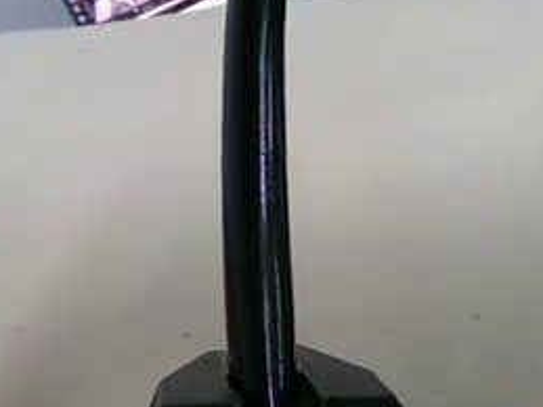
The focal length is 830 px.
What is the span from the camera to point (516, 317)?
24.0cm

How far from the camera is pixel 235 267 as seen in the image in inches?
3.48

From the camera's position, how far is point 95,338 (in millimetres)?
259

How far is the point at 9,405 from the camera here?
0.233m

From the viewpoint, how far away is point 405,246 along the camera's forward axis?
284mm

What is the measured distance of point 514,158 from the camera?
0.334 metres

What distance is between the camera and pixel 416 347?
0.765ft

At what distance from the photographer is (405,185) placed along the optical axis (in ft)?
1.071

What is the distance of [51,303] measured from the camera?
28.3cm
